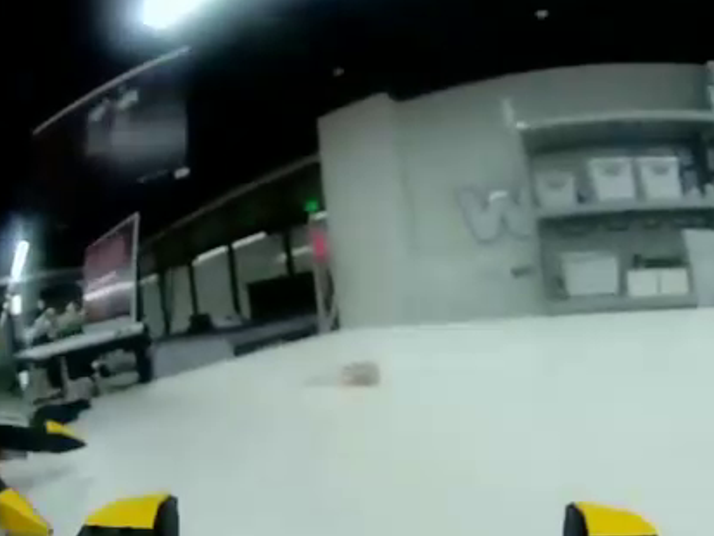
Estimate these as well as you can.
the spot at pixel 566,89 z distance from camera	2.5 m
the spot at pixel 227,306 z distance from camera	4.3 m
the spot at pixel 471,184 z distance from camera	2.9 m
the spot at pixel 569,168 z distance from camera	2.4 m
